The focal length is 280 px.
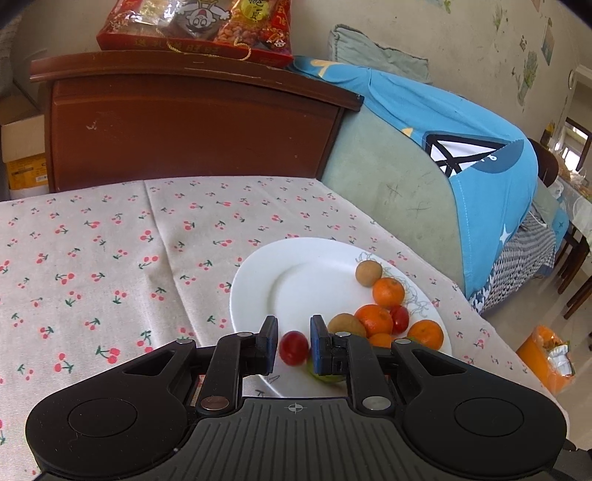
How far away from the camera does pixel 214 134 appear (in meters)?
0.338

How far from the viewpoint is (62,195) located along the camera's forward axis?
0.759ft

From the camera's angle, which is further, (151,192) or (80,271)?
(151,192)

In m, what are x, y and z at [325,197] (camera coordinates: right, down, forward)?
(0.045, -0.091, 0.420)

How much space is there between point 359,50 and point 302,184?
17.17 inches

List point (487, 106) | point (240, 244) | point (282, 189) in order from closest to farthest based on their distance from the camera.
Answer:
point (240, 244) < point (282, 189) < point (487, 106)

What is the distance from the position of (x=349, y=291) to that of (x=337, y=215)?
0.160 m

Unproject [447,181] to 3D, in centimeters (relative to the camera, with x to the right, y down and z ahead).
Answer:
(18.6, -9.2, 29.6)

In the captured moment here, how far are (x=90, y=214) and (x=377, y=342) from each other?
0.981 ft

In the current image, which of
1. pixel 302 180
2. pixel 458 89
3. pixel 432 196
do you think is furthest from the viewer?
pixel 458 89

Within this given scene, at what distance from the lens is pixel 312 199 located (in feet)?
1.312

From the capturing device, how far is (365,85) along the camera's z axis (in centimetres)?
38.2

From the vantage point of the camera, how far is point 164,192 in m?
0.293

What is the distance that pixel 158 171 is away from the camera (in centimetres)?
32.7

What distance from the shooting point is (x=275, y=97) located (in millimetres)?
342

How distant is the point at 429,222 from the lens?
0.329 m

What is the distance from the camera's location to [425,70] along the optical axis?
0.764m

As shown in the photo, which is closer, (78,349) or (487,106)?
(78,349)

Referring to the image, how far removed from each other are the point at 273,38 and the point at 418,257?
18.89 inches

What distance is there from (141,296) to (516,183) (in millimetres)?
381

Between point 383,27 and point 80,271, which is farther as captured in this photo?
point 383,27

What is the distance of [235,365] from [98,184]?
1.141ft

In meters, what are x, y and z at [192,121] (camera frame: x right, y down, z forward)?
(-0.135, -0.174, 0.310)
